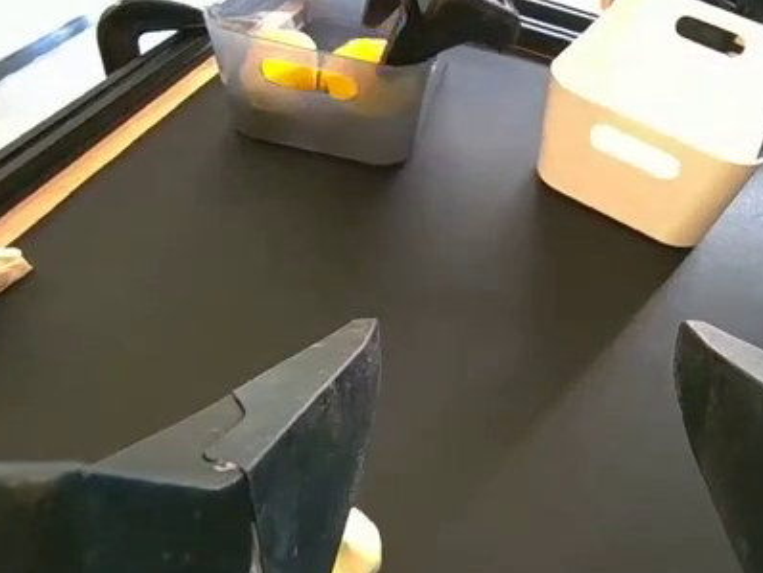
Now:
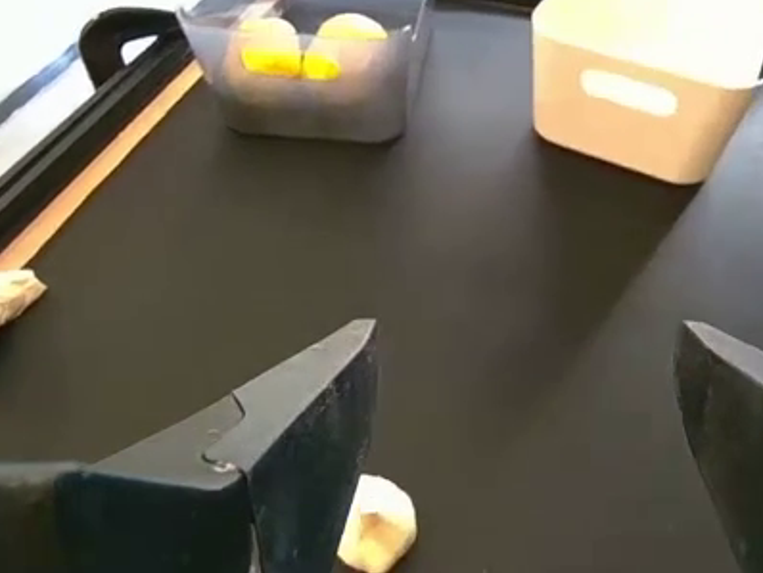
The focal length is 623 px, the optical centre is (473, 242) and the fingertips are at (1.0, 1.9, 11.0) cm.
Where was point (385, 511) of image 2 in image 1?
[353, 542]
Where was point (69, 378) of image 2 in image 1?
[45, 363]
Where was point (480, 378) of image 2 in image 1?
[463, 410]
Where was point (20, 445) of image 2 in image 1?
out of view
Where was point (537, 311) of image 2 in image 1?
[524, 350]
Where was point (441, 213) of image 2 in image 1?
[439, 242]
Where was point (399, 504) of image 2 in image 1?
[367, 537]
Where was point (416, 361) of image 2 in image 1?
[402, 385]
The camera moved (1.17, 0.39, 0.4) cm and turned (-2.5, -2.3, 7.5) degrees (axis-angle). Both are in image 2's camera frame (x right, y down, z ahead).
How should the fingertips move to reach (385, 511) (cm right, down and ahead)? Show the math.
Same point in image 1: (353, 542)
Lens distortion: small
Corrected for the turn = (353, 542) rotated by (2.5, 2.3, -7.5) degrees = (418, 519)
Shift in x = 418 − 385 = 33 px
Pixels from centre = 418 − 473 = -55 px
Depth = (focal length × move right − pixels from centre × move ahead) ÷ shift = (623 × 1.17 − (-55) × 0.4) ÷ 33 = (728.91 − (-22)) ÷ 33 = 750.91 ÷ 33 = 22.8 cm
Right of the camera = (x − centre x) × depth ÷ focal length = (385 − 473) × 22.8 ÷ 623 = -3.2 cm
Down from the camera = (y − centre y) × depth ÷ focal length = (511 − 242) × 22.8 ÷ 623 = 9.8 cm
From the fingertips = (right, down, depth) − fingertips = (-3.2, 9.8, 22.8) − (1.0, 1.9, 11.0) = (-4.2, 7.9, 11.8) cm
Would closing now pinch that exact spot? no
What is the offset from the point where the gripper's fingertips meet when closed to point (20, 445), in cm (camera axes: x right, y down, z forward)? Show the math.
Same point in image 1: out of view, so can't triangulate
Depth by eye ≈ 26.3 cm
Right of the camera ≈ -19.4 cm
Down from the camera ≈ 8.7 cm
From the fingertips = (right, down, depth) − fingertips = (-19.4, 8.7, 26.3) − (1.0, 1.9, 11.0) = (-20.4, 6.8, 15.3) cm
Would closing now pinch that exact spot? no
